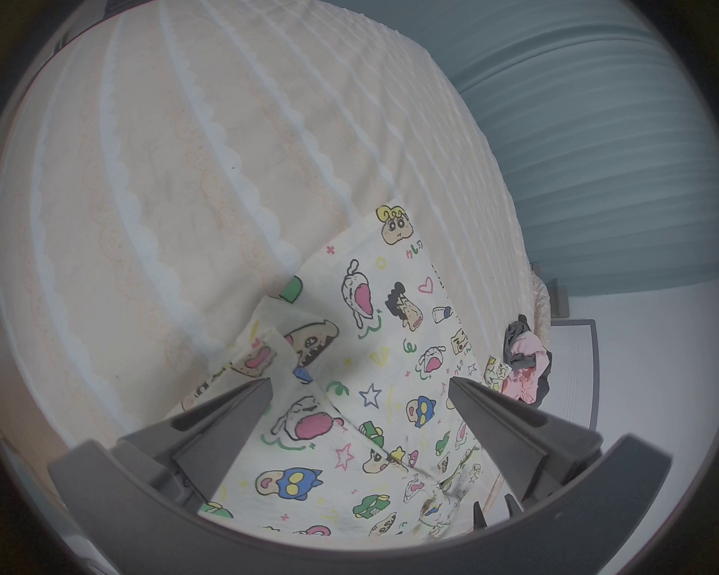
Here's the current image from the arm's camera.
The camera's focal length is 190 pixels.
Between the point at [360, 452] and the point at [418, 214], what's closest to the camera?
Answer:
The point at [360, 452]
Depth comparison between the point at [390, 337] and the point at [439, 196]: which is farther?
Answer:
The point at [439, 196]
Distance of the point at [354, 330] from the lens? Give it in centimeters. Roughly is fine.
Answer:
16 centimetres
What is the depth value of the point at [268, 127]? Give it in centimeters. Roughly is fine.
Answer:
13 centimetres
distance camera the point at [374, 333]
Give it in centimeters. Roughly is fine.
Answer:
17 centimetres
